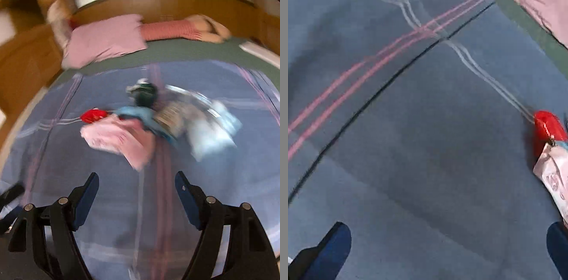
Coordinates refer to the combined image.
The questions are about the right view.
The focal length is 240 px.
depth to the bed at (x=379, y=159)	19 cm
depth to the spot at (x=467, y=100)	27 cm
depth to the spot at (x=343, y=113)	19 cm
depth to the spot at (x=414, y=252)	16 cm
depth to the spot at (x=479, y=180)	23 cm
